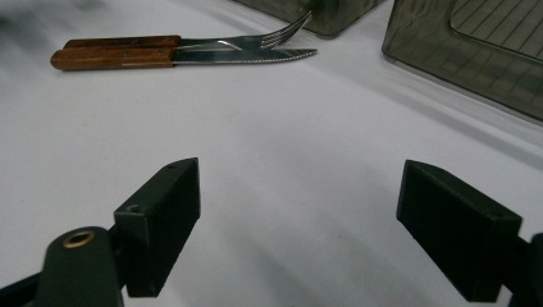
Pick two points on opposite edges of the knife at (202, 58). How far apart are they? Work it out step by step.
True size: about 18.7 cm
Endpoints: (51, 58), (296, 58)
Size in pixels = 296 - 51 = 245 px
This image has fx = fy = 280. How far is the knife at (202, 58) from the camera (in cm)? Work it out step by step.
Depth = focal length * true size / size in pixels = 280 * 18.7 / 245 = 21.4 cm
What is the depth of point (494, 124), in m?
0.154
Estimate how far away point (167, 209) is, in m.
0.071
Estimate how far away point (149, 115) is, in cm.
18.2
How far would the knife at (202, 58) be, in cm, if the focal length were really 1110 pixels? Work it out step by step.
Depth = focal length * true size / size in pixels = 1110 * 18.7 / 245 = 84.7 cm
